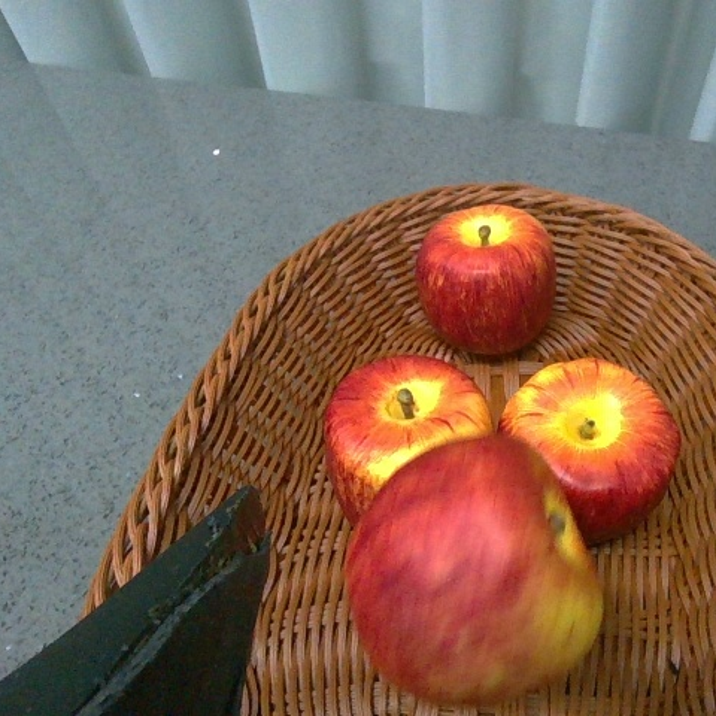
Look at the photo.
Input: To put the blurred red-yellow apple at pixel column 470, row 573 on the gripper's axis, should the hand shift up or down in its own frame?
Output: down
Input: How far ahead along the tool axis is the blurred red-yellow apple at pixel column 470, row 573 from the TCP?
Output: 1.7 centimetres
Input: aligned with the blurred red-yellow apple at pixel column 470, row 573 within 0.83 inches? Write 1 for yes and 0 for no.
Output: 0
